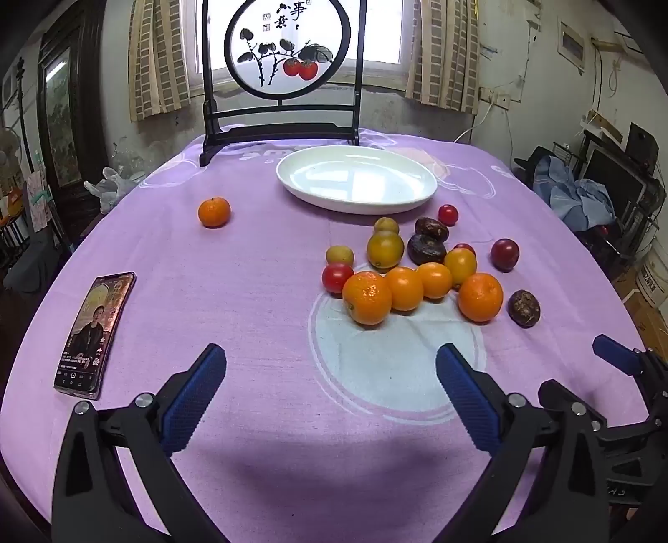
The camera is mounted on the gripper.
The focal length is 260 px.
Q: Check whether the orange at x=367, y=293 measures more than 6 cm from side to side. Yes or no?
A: No.
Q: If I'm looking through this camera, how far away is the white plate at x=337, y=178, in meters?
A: 0.411 m.
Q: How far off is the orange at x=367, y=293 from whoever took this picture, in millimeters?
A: 194 mm.
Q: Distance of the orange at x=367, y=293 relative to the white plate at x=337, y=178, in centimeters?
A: 28.0 cm.
